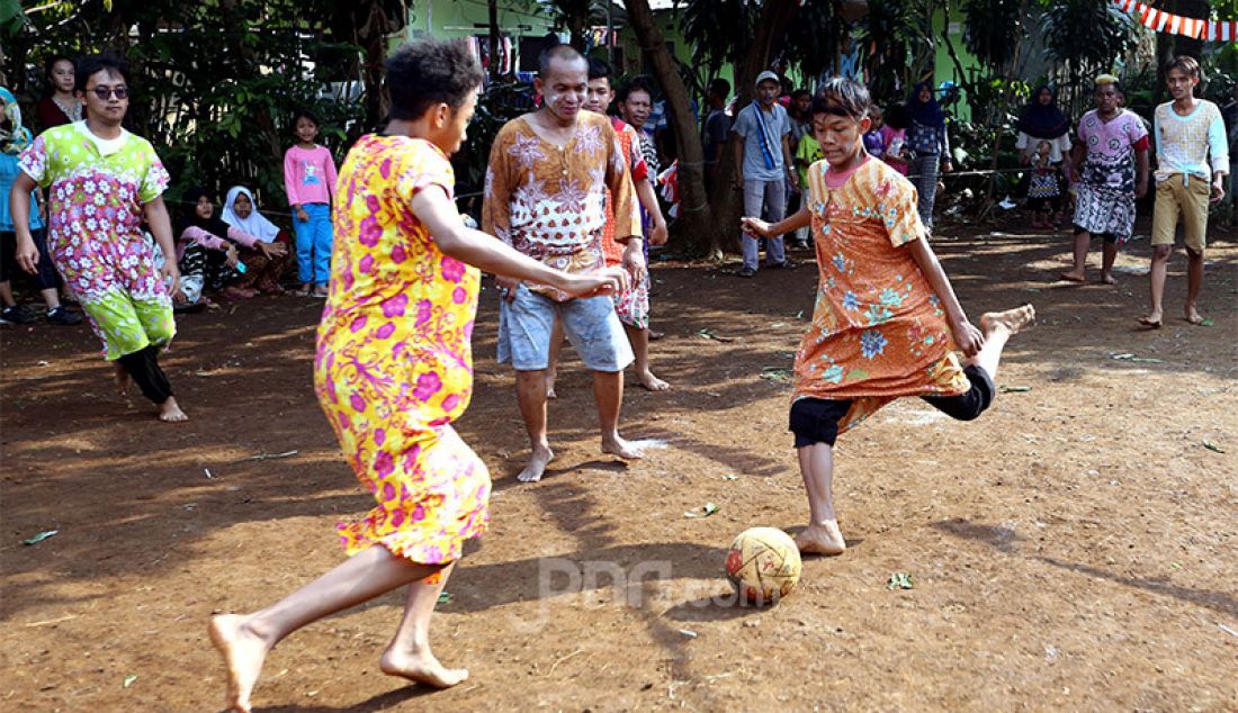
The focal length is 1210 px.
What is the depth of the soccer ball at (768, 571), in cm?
399.6
